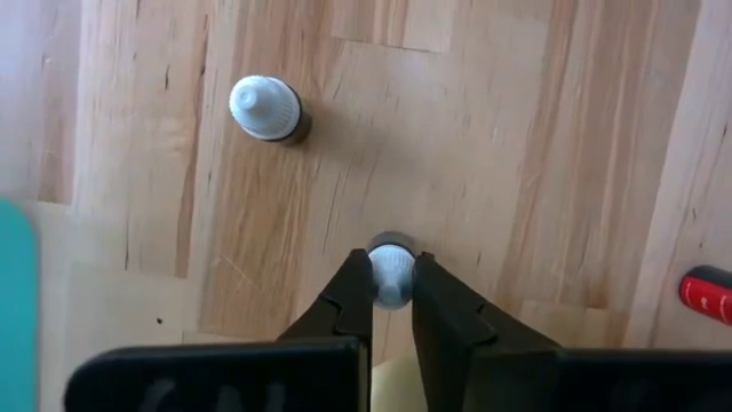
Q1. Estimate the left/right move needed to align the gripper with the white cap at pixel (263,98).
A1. left 3.7 cm

